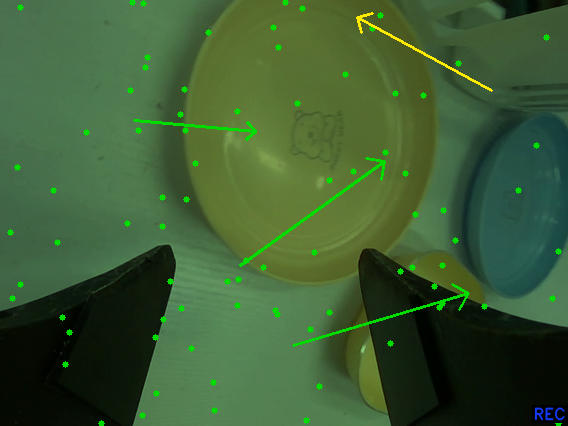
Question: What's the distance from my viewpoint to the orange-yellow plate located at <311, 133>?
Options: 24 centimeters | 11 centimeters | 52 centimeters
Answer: 24 centimeters

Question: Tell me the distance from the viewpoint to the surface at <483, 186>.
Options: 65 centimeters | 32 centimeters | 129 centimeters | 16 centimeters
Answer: 32 centimeters

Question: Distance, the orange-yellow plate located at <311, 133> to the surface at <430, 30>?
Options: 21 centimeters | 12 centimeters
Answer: 12 centimeters

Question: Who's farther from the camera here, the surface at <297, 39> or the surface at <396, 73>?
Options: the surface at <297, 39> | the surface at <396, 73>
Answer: the surface at <396, 73>

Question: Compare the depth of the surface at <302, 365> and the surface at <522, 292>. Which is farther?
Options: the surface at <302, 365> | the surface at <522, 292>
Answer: the surface at <522, 292>

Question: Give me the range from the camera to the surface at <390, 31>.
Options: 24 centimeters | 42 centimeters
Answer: 24 centimeters

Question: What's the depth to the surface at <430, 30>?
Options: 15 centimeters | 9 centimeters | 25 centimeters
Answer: 25 centimeters

